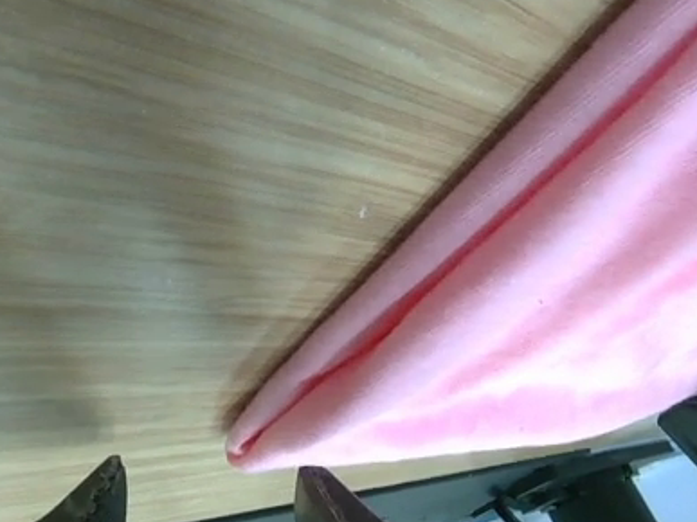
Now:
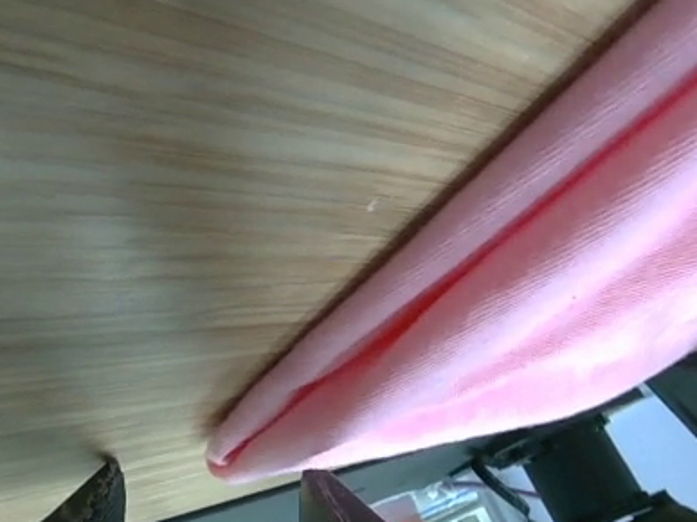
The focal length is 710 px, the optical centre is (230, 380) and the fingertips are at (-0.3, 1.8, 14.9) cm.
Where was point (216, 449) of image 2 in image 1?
[234, 438]
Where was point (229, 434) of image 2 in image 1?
[245, 424]
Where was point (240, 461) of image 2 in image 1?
[254, 451]
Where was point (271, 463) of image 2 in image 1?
[281, 457]
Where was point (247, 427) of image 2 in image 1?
[261, 417]
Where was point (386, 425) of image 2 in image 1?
[386, 421]
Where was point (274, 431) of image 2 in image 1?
[285, 422]
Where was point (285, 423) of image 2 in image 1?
[294, 415]
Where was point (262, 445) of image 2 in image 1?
[273, 437]
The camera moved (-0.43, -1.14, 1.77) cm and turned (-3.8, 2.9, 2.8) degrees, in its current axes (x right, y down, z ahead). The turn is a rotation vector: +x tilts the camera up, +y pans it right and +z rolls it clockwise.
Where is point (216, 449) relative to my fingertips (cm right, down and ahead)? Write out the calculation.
Same point in image 1: (234, 438)
Lens distortion: small
Without the rotation = (234, 438) rotated by (3.8, -2.9, -2.8) degrees = (200, 391)
Shift in y = 391 − 449 = -58 px
Pixels from centre = 391 − 380 = 11 px
Depth = (focal length × move down − pixels from centre × move ahead) ÷ shift = (710 × (-1.14) − 11 × 1.77) ÷ (-58) = (-809.4 − 19.47) ÷ (-58) = -828.87 ÷ (-58) = 14.3 cm
Right of the camera = (x − centre x) × depth ÷ focal length = (216 − 230) × 14.3 ÷ 710 = -0.3 cm
Down from the camera = (y − centre y) × depth ÷ focal length = (449 − 380) × 14.3 ÷ 710 = 1.4 cm
Offset = (right, down, depth) − fingertips = (-0.3, 1.4, 14.3) − (-0.3, 1.8, 14.9) = (0.0, -0.4, -0.6) cm
Between the fingers? yes
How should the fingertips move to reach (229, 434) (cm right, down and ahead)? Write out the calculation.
Same point in image 1: (245, 424)
Lens distortion: small
Without the rotation = (245, 424) rotated by (3.8, -2.9, -2.8) degrees = (210, 377)
Shift in y = 377 − 434 = -57 px
Pixels from centre = 377 − 380 = -3 px
Depth = (focal length × move down − pixels from centre × move ahead) ÷ shift = (710 × (-1.14) − (-3) × 1.77) ÷ (-57) = (-809.4 − (-5.31)) ÷ (-57) = -804.09 ÷ (-57) = 14.1 cm
Right of the camera = (x − centre x) × depth ÷ focal length = (229 − 230) × 14.1 ÷ 710 = 0.0 cm
Down from the camera = (y − centre y) × depth ÷ focal length = (434 − 380) × 14.1 ÷ 710 = 1.1 cm
Offset = (right, down, depth) − fingertips = (0.0, 1.1, 14.1) − (-0.3, 1.8, 14.9) = (0.3, -0.7, -0.8) cm
Between the fingers? maybe
